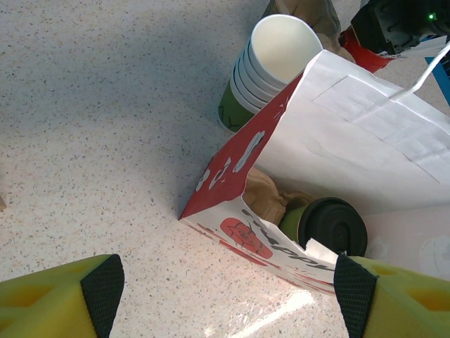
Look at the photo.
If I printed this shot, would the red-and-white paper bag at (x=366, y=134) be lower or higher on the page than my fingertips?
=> Higher.
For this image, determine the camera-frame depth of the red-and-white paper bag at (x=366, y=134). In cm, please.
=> 23.7cm.
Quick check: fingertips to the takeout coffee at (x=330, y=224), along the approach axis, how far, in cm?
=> 17.7cm.
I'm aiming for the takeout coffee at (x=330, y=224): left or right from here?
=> Right.
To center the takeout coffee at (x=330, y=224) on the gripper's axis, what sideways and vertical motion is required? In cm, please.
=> 11.3cm right, 12.1cm down.
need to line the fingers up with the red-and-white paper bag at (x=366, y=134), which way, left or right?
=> Right.
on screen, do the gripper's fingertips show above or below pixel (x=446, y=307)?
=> Above.
